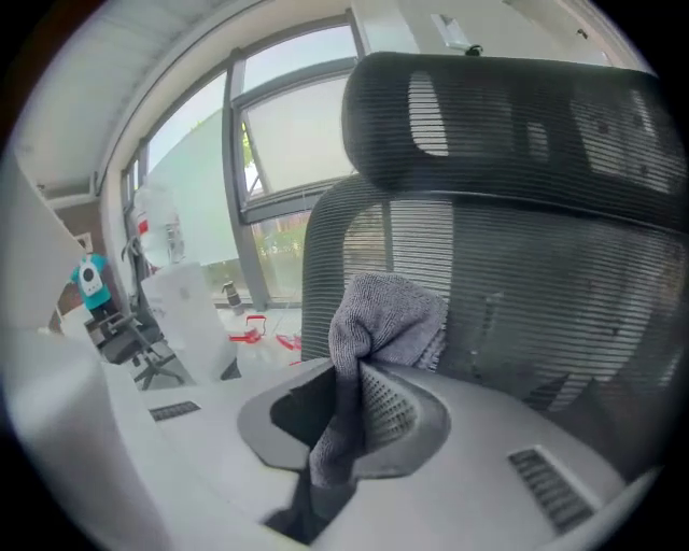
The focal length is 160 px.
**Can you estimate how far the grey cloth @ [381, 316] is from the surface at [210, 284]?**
approximately 177.0 cm

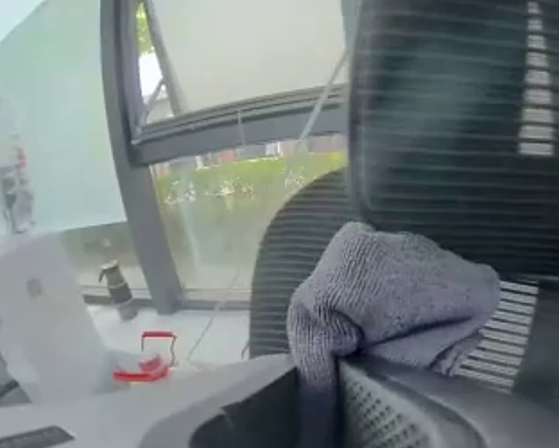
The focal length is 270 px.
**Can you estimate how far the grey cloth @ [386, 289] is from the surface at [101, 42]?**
approximately 132.9 cm

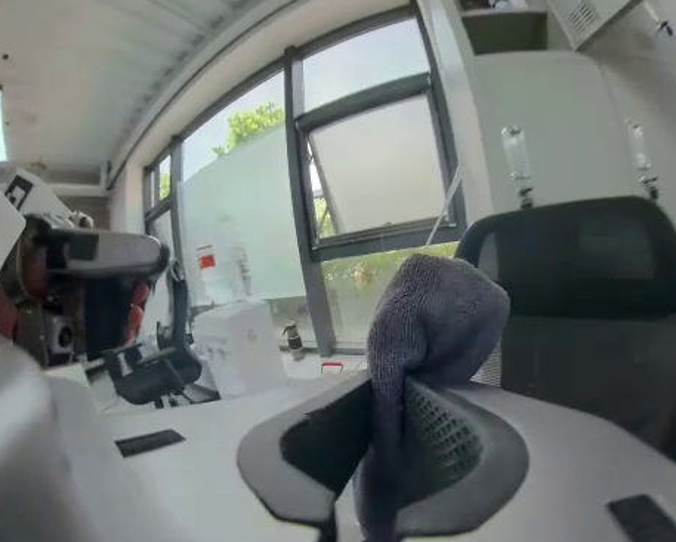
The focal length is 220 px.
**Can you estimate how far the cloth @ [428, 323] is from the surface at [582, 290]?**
approximately 30.9 cm

